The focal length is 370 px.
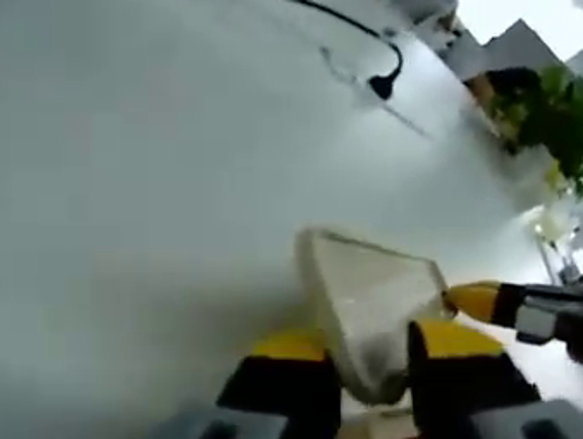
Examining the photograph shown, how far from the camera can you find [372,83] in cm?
42.3

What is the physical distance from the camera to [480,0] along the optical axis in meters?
2.992

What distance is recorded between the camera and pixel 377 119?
38.8cm

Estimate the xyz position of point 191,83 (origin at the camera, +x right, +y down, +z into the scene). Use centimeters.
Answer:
(-6.7, -8.3, 21.4)

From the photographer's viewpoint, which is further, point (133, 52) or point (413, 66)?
point (413, 66)

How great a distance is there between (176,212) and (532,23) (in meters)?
3.690

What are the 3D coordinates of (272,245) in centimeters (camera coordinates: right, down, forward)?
(-1.1, 1.4, 19.8)

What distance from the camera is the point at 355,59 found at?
44.7 cm

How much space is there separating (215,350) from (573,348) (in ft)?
0.826

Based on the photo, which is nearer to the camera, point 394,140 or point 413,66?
point 394,140

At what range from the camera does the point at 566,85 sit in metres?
0.702

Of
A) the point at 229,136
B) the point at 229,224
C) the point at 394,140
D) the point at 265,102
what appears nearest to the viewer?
the point at 229,224

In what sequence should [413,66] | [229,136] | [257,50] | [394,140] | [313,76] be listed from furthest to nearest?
[413,66], [394,140], [313,76], [257,50], [229,136]

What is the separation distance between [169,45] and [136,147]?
91mm

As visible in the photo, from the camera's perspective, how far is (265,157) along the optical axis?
22.9 centimetres

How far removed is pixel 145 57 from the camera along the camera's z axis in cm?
19.4

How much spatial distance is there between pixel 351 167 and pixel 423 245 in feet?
0.320

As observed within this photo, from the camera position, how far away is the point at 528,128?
79.0cm

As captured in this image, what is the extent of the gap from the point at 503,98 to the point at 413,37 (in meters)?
0.331

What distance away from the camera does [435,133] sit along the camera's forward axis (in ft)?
1.714

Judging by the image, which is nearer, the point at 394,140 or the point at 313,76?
the point at 313,76

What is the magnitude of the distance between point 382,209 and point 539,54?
2.794 metres

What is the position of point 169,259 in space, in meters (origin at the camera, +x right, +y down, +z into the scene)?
(-0.055, 0.019, 0.153)
